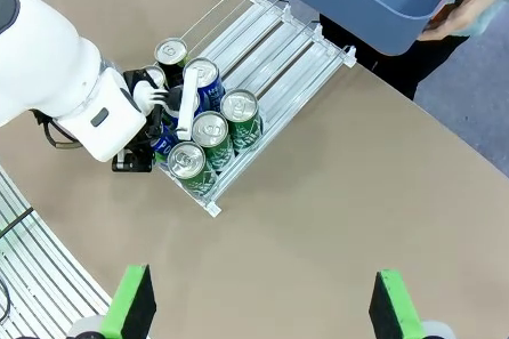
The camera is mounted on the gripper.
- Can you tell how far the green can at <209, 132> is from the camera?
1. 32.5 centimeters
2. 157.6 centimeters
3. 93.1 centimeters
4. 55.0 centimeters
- 4.
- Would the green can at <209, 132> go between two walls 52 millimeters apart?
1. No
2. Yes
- 2.
